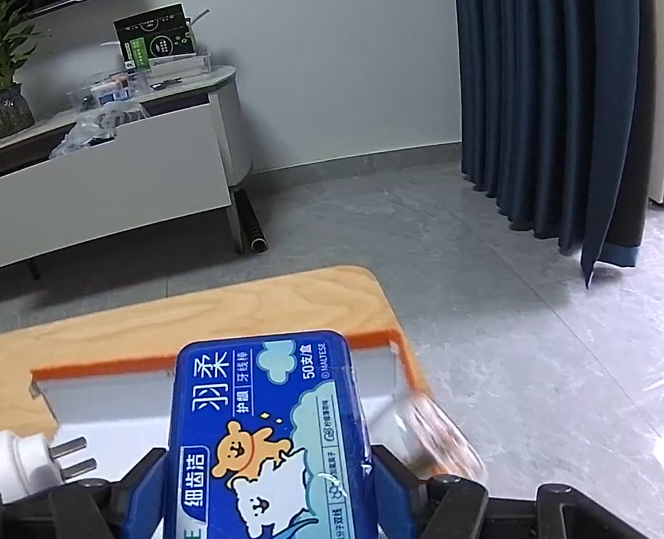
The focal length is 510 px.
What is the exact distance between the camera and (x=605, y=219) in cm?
93.4

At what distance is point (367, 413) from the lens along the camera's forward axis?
0.939 feet

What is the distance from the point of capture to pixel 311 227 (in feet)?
4.531

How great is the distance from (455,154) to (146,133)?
3.484 ft

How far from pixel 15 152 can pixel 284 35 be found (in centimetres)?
80.2

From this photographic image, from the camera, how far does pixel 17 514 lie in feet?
0.238

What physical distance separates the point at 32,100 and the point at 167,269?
26.92 inches

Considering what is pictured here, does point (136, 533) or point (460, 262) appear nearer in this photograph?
point (136, 533)

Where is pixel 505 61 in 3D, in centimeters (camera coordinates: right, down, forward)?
(45.2, -53.9, 117.5)

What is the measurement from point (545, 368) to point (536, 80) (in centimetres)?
66.8

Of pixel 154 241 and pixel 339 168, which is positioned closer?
pixel 154 241

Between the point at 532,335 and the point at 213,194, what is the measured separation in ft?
2.364

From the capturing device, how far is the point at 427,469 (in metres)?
0.165

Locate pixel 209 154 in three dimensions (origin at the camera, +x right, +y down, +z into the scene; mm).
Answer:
(-250, -247, 1032)

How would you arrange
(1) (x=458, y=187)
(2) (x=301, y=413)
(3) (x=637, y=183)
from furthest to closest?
(1) (x=458, y=187) > (3) (x=637, y=183) > (2) (x=301, y=413)

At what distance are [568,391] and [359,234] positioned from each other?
2.296 feet

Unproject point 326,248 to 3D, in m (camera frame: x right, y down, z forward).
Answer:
(-0.014, -0.053, 1.282)

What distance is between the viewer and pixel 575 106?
97.0 cm

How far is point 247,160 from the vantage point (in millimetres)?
1290

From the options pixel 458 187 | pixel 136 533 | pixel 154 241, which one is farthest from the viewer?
pixel 458 187

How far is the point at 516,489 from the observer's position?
645 millimetres

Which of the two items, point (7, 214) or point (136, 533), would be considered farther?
point (7, 214)

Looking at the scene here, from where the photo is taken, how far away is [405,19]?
1.396 m
